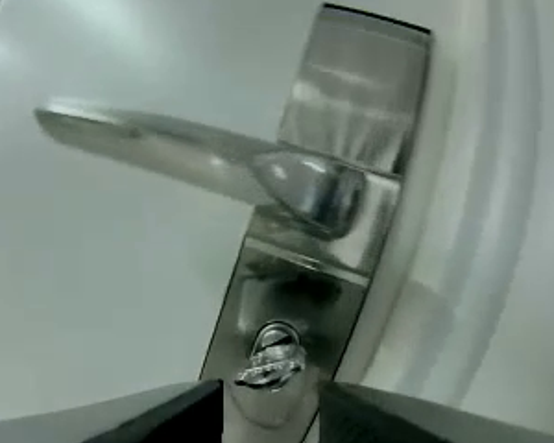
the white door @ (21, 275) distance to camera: 6.8 inches
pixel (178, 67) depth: 6.7 inches
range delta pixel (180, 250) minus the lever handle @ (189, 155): 2.8 inches
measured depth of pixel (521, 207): 4.2 inches
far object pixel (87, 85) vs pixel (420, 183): pixel (87, 85)
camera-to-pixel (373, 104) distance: 5.6 inches
